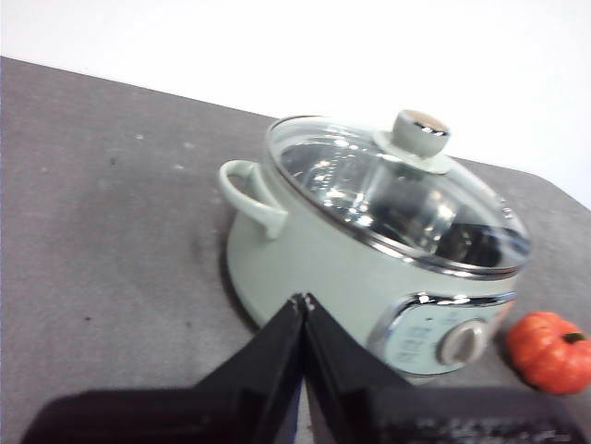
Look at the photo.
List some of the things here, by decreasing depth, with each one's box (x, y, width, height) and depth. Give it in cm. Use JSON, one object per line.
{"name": "red pumpkin", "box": [506, 312, 85, 82], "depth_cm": 40.5}
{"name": "light green slow cooker", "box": [220, 110, 311, 271], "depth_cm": 26.7}

